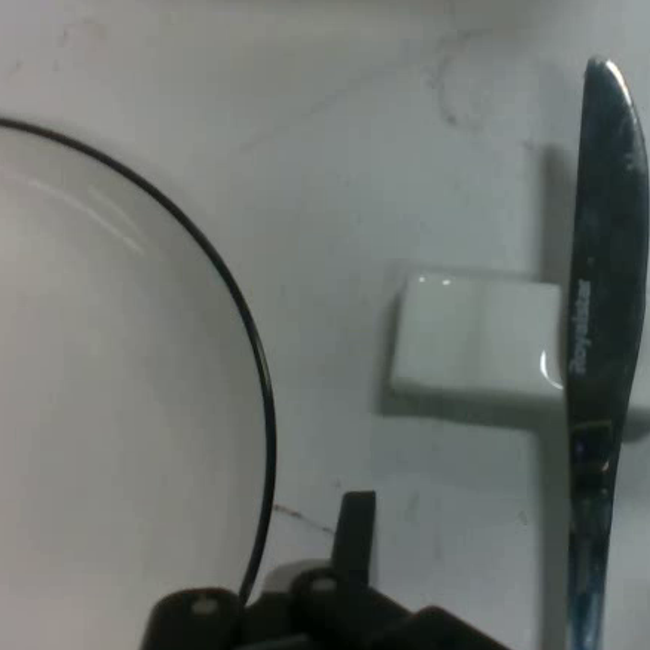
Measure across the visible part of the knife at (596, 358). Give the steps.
True span ≈ 1.6 cm
Edges: (568, 356), (636, 362)
Apparent span = √((636 − 568)² + (362 − 356)²) = 68 px
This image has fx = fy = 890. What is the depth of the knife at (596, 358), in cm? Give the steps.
Depth = focal length × true span ÷ apparent span = 890 × 1.6 ÷ 68 = 20.9 cm
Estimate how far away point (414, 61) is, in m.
0.253
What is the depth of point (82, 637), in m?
0.223
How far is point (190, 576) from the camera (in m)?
0.225
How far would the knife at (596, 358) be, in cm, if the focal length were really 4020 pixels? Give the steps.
Depth = focal length × true span ÷ apparent span = 4020 × 1.6 ÷ 68 = 94.6 cm
